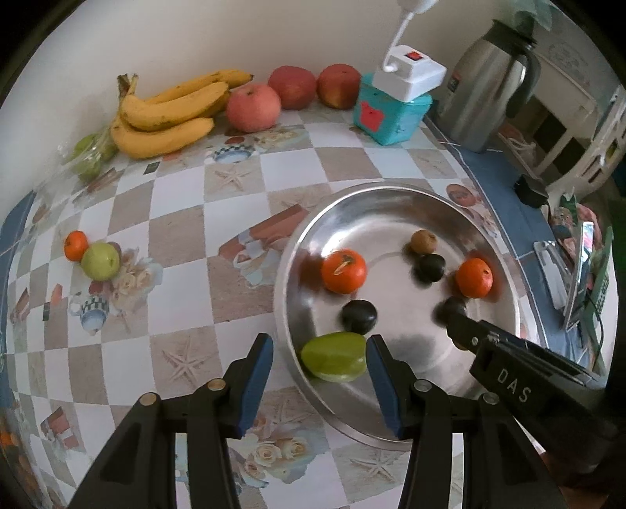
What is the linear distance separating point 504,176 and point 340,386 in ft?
1.487

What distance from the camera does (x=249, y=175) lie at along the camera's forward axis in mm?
243

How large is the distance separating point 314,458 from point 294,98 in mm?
422

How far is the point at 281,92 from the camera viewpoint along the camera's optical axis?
0.884 feet

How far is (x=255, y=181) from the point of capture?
0.788 feet

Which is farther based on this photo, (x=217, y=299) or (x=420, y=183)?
(x=420, y=183)

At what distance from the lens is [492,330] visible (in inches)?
4.37

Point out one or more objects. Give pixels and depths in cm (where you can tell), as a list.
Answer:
- cream wall (195,35)
- chequered tablecloth (187,231): 21.2 cm

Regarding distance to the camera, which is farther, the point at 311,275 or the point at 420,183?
the point at 420,183

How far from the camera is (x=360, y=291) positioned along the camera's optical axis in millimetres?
208

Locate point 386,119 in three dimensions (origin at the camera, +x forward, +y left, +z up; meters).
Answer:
(0.249, -0.088, 0.198)

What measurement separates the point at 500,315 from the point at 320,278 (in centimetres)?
19.1

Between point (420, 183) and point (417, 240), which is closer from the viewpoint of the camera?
point (417, 240)

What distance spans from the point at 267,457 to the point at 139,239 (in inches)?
9.56

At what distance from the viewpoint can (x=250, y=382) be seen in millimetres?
77

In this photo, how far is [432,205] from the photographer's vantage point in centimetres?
22.4

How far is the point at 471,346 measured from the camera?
125mm

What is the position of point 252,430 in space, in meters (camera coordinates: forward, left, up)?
(0.157, 0.051, -0.121)
